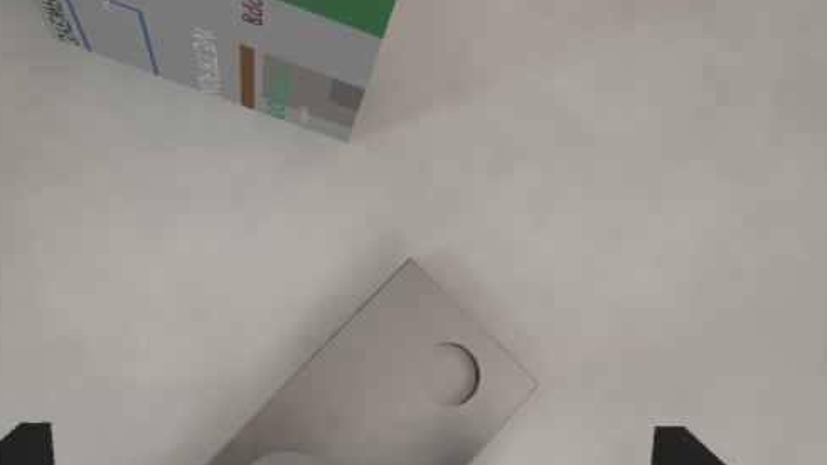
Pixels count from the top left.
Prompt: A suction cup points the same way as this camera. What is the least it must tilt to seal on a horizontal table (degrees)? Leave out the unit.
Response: 20

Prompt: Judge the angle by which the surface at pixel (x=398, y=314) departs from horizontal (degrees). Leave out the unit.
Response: 0

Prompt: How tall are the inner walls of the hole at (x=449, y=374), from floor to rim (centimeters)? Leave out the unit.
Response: 0.4

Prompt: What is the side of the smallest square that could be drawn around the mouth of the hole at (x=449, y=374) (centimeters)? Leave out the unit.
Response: 1.6

